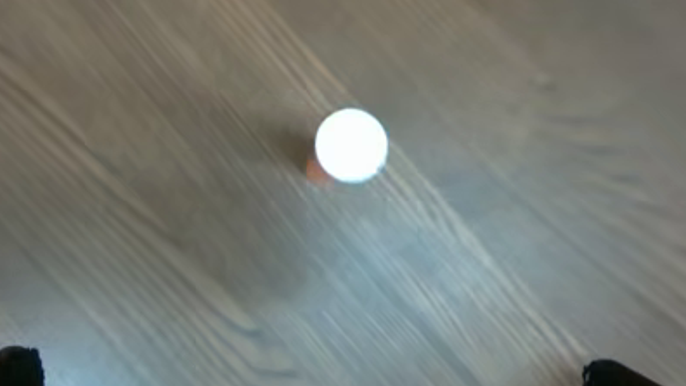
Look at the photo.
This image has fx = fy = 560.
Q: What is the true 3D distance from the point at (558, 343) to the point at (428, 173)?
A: Approx. 15.7 cm
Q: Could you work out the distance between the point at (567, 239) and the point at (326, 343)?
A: Approx. 19.3 cm
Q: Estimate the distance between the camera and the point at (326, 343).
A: Approx. 40.0 cm
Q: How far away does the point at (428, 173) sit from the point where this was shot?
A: Approx. 41.3 cm
